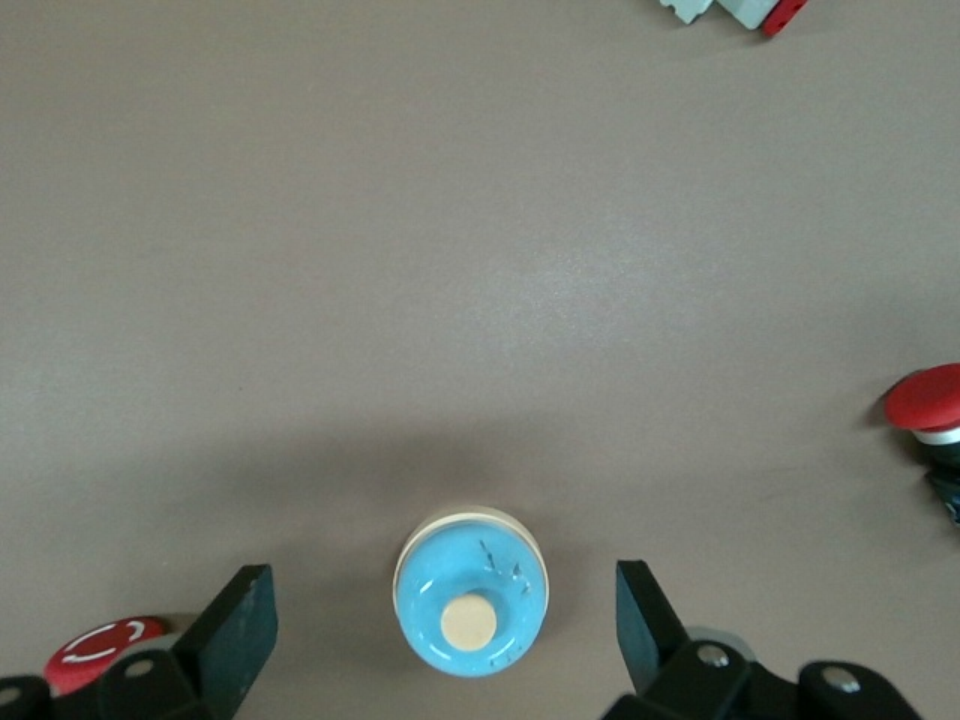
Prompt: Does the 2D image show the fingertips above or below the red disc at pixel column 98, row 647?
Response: Above.

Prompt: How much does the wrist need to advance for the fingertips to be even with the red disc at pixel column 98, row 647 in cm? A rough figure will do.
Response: Around 5 centimetres.

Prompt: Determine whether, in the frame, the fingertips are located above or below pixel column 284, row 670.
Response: Above.

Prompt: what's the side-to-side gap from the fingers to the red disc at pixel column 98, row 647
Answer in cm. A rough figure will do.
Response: Left 14 centimetres.

